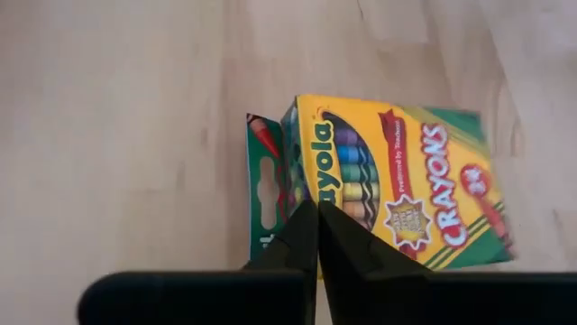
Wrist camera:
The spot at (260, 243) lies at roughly 13.0 centimetres from the camera.
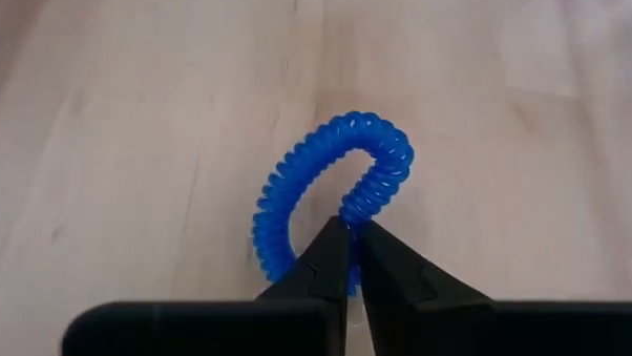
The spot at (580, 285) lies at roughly 13.3 centimetres from the camera.
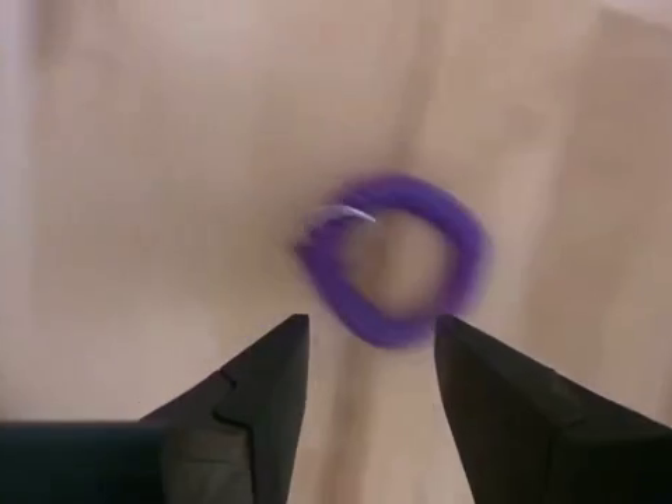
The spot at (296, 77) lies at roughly 11.0 centimetres from the camera.
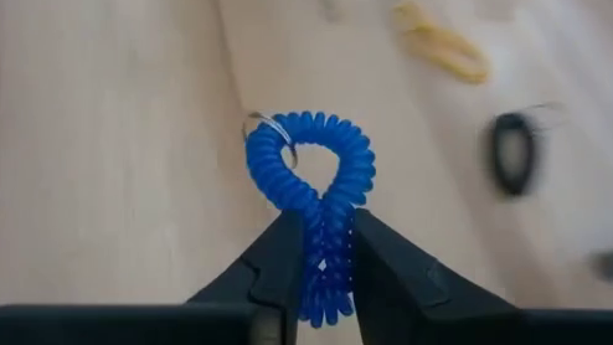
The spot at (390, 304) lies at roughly 7.4 centimetres from the camera.
